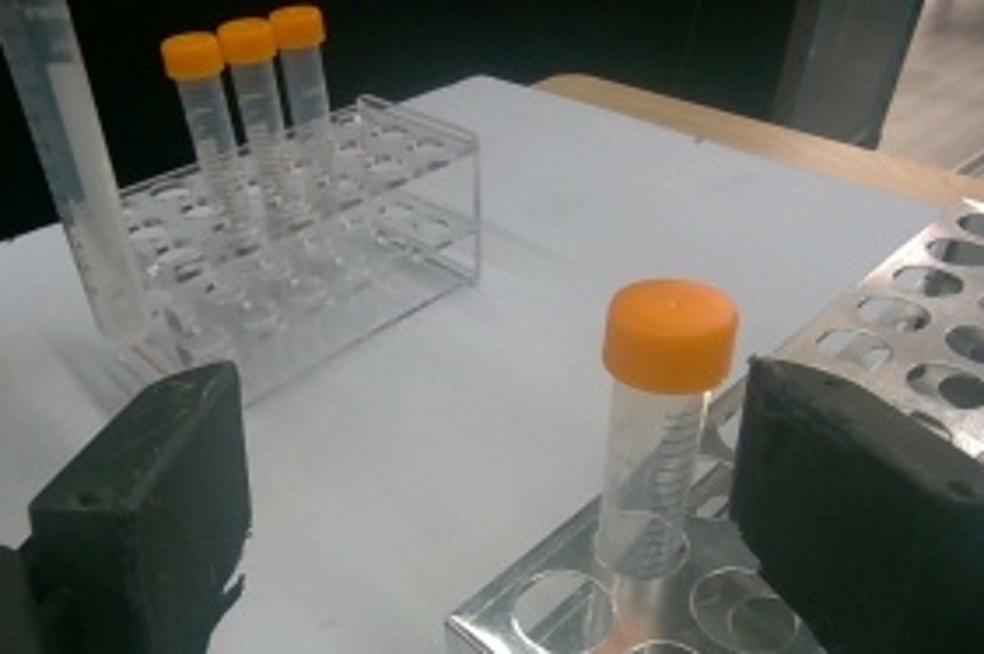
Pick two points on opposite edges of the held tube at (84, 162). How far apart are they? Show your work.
Actual span ≈ 1.5 cm
Endpoints: (48, 175), (107, 155)
Apparent span = √((107 − 48)² + (175 − 155)²) = 62 px
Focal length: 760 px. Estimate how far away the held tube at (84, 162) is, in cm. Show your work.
Depth = focal length × actual span / apparent span = 760 × 1.5 / 62 = 18.4 cm
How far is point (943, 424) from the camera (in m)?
0.177
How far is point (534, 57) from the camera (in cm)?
122.9
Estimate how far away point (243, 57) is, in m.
0.292
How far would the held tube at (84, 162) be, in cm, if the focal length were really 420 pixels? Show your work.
Depth = focal length × actual span / apparent span = 420 × 1.5 / 62 = 10.2 cm
